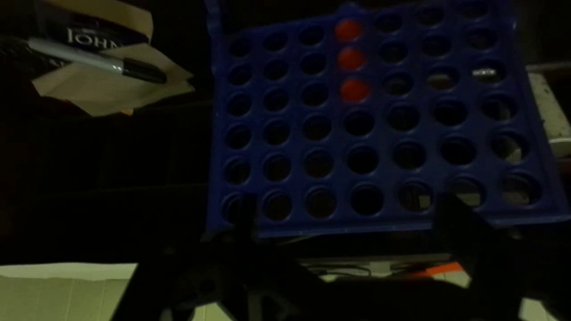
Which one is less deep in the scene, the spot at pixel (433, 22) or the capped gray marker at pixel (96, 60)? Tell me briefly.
That's the spot at pixel (433, 22).
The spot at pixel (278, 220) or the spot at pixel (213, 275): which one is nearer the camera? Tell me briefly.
Going with the spot at pixel (213, 275).
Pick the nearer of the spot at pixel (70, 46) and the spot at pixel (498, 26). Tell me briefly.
The spot at pixel (498, 26) is closer to the camera.
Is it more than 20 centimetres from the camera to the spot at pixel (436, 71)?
yes
